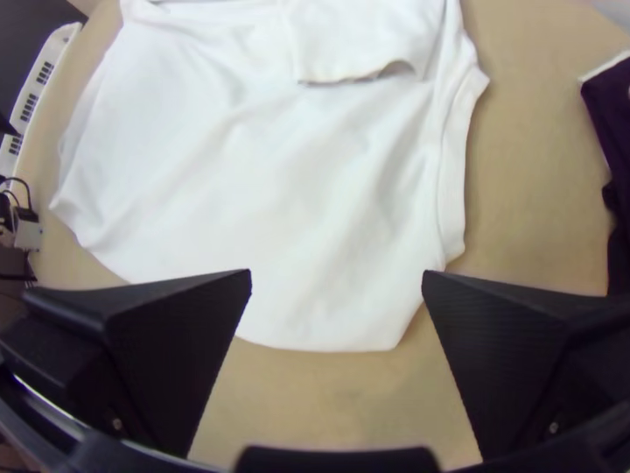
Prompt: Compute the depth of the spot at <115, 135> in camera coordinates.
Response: approximately 13 inches

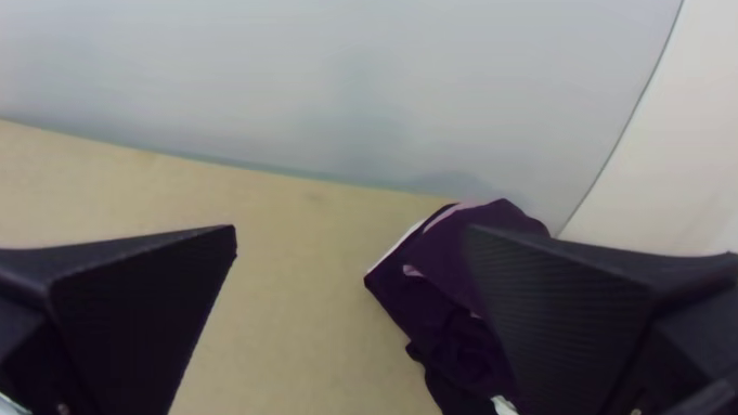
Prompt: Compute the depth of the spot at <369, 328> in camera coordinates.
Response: approximately 17 inches

